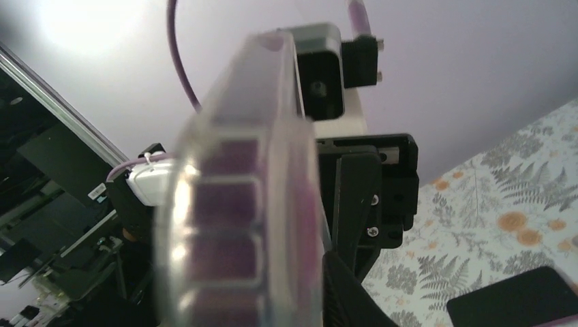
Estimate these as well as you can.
(1) am i left of the phone at pixel 530,300
Yes or no?
Solution: Yes.
(2) Along the gripper's forward direction, how far do the fingertips have left to the phone at pixel 530,300? (Unit: cm)
Solution: 19.8
(3) how far is the phone at pixel 530,300 off the gripper line vertically in the hand cam
(Unit: cm)
Solution: down: 24.2
